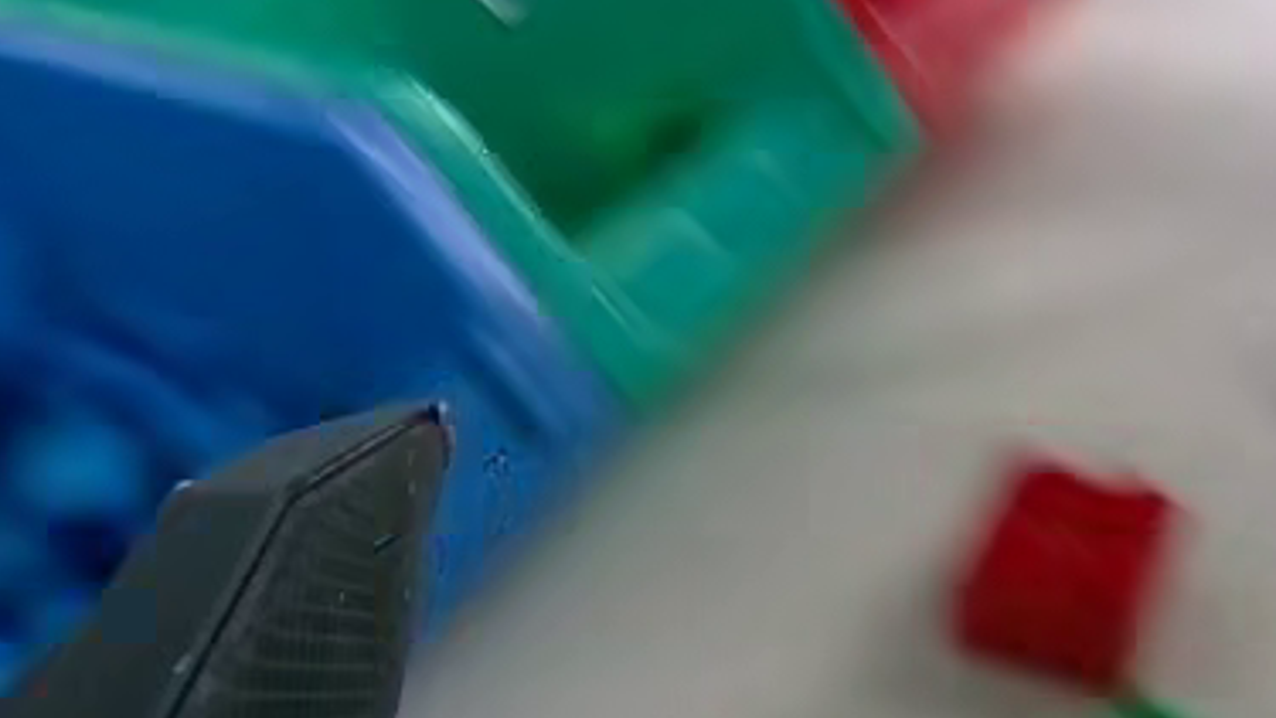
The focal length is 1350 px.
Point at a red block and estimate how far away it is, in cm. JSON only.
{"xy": [1070, 556], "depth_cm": 22.3}
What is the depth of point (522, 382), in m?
0.220
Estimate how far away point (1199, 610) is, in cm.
23.6
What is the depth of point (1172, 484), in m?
0.263
